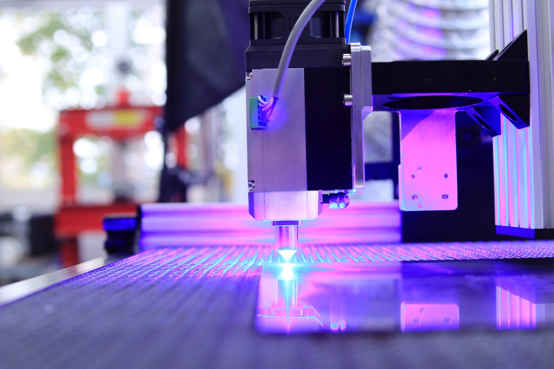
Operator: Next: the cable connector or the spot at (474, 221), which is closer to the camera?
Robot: The cable connector
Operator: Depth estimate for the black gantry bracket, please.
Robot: Roughly 283 millimetres
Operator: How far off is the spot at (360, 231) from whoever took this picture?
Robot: Roughly 395 millimetres
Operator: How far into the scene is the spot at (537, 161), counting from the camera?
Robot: Roughly 320 millimetres
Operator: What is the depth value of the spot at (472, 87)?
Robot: Roughly 283 millimetres
